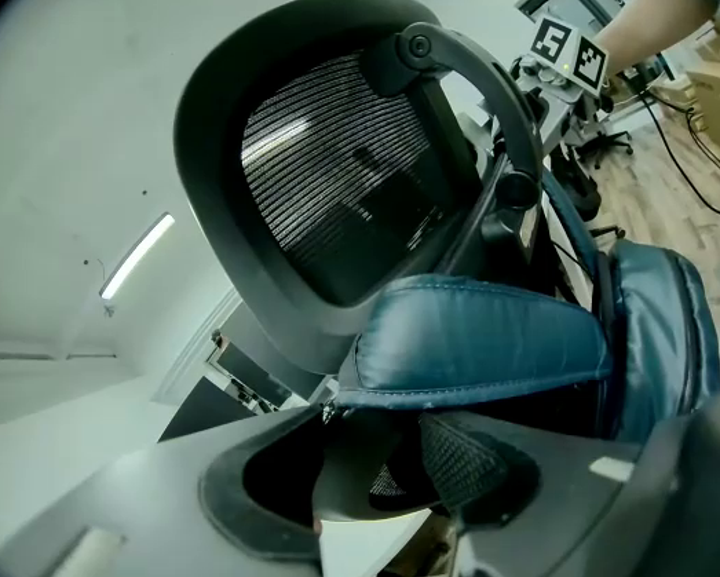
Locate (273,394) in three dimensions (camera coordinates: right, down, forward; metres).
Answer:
(-0.389, 0.462, 0.812)

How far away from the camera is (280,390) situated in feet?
2.68

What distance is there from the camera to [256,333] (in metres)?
0.48

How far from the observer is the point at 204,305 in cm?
273.0

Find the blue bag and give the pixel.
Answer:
(479, 349)

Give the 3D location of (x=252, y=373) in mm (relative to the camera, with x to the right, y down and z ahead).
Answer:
(-462, 355, 786)

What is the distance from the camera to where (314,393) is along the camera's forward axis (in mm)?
476

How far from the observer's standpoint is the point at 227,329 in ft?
1.53

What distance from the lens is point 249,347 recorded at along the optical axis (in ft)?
1.54

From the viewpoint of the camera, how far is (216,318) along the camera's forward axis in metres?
2.80

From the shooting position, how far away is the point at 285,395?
2.706 feet
